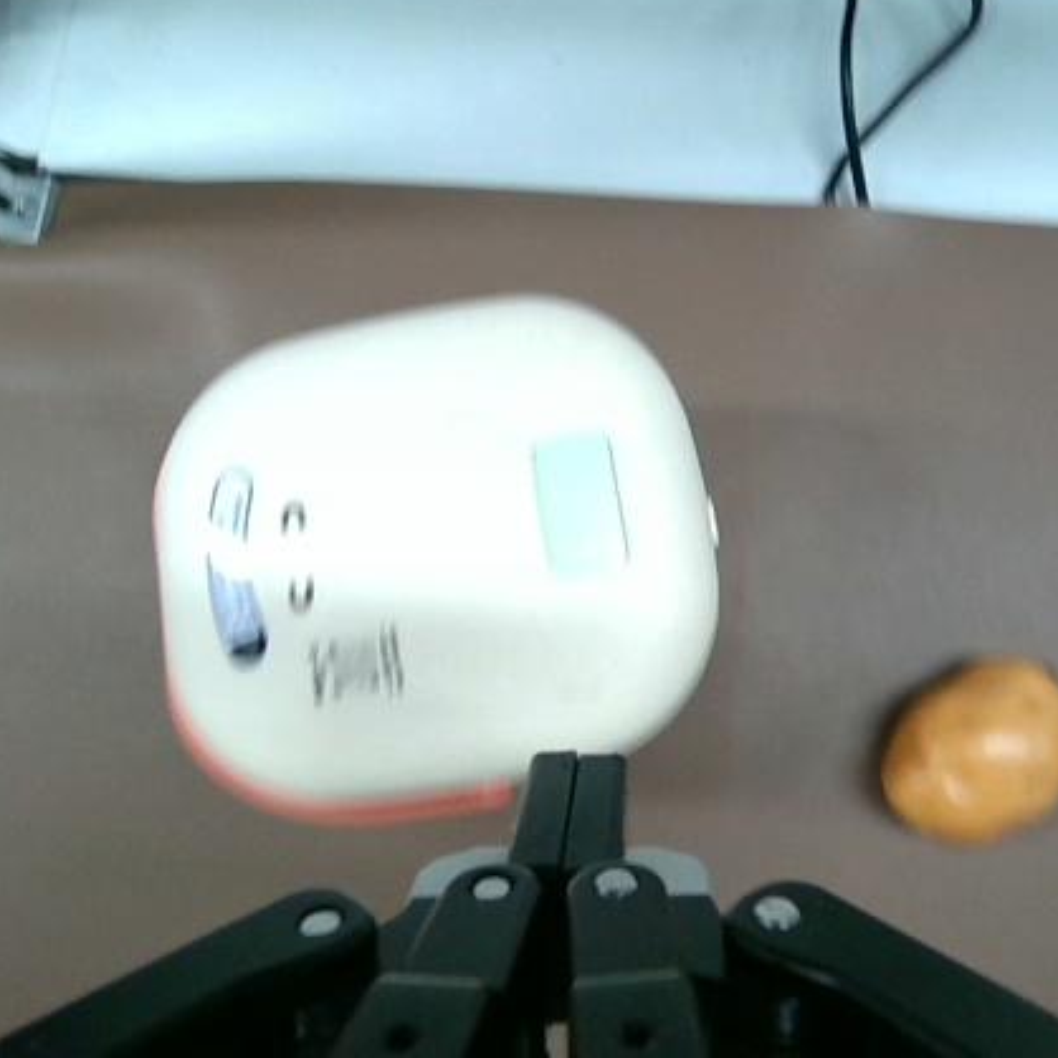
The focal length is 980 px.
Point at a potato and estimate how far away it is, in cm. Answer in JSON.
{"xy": [978, 753], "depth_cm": 42.3}
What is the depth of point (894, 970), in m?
0.094
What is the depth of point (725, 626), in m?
0.486
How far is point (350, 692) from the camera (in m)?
0.322
